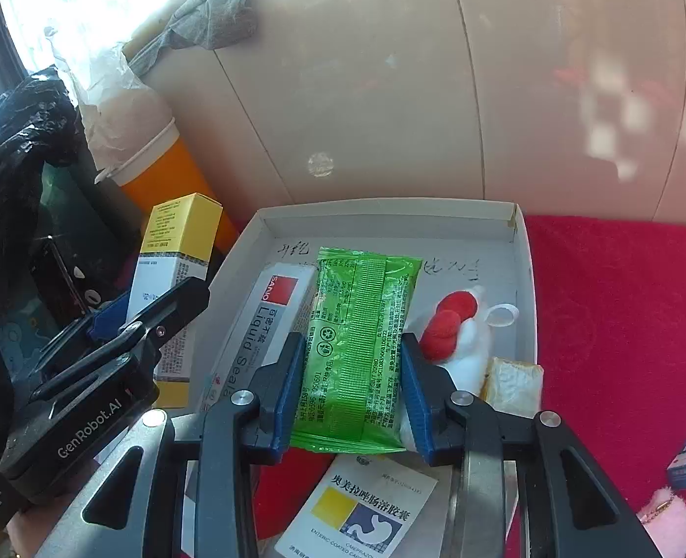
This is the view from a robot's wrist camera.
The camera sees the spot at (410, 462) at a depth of 0.120 m.
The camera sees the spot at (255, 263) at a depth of 0.303 m.
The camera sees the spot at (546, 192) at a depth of 0.219 m.
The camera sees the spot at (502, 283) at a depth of 0.212 m.
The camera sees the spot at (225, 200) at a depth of 0.348 m.
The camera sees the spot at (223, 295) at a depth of 0.269 m.
